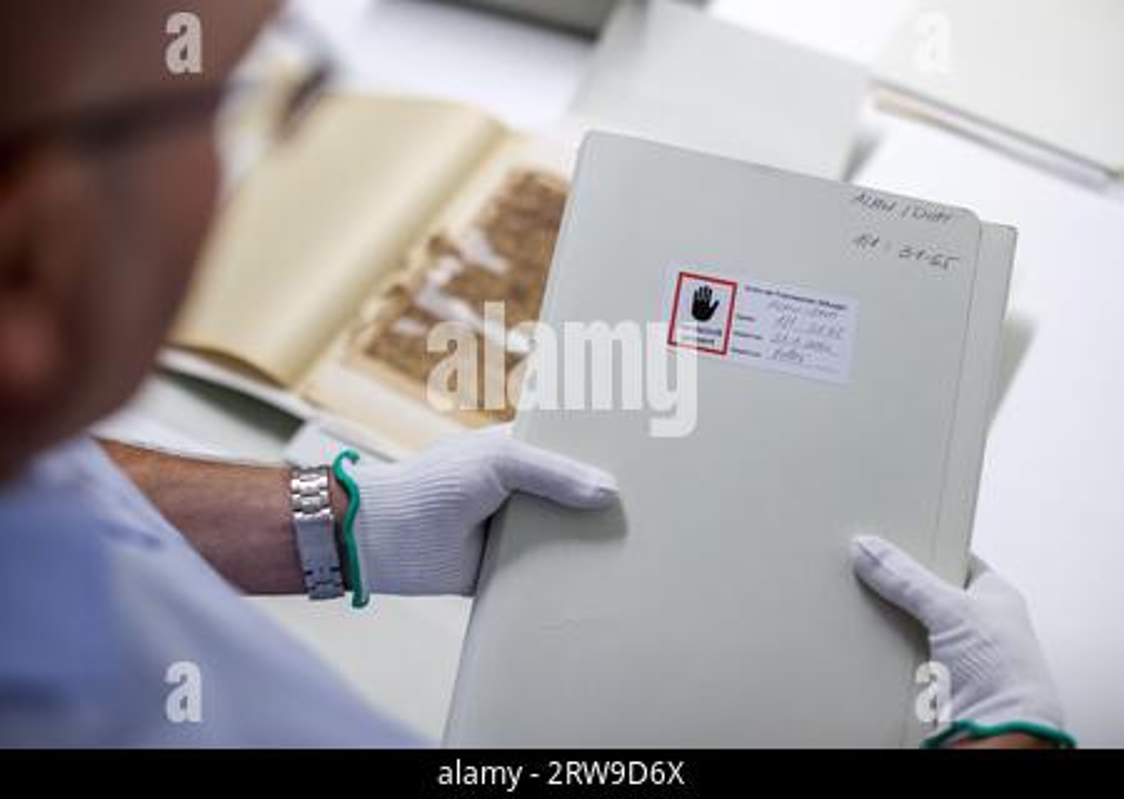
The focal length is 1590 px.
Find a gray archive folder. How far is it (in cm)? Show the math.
Location: (750, 468)
Opposite edges: (620, 742), (860, 188)
Apparent span = √((860 - 620)² + (742 - 188)²) = 604 px
Real span ≈ 28.8 cm
Distance from the camera = focal length · real span / apparent span = 1590 · 28.8 / 604 = 75.8 cm
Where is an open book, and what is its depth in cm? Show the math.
Location: (375, 265)
Opposite edges: (201, 375), (560, 146)
Apparent span = √((560 - 201)² + (375 - 146)²) = 426 px
Real span ≈ 28.1 cm
Distance from the camera = focal length · real span / apparent span = 1590 · 28.1 / 426 = 104.9 cm
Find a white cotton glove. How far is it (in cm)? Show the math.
Location: (455, 508)
Opposite edges: (355, 548), (600, 470)
Apparent span = √((600 - 355)² + (548 - 470)²) = 257 px
Real span ≈ 13.5 cm
Distance from the camera = focal length · real span / apparent span = 1590 · 13.5 / 257 = 83.5 cm
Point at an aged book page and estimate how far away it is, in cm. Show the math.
Location: (325, 225)
Opposite edges: (203, 350), (448, 103)
Apparent span = √((448 - 203)² + (350 - 103)²) = 348 px
Real span ≈ 23.2 cm
Distance from the camera = focal length · real span / apparent span = 1590 · 23.2 / 348 = 106.0 cm
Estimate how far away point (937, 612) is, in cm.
74.6
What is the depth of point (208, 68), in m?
0.607
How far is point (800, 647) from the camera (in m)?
0.739
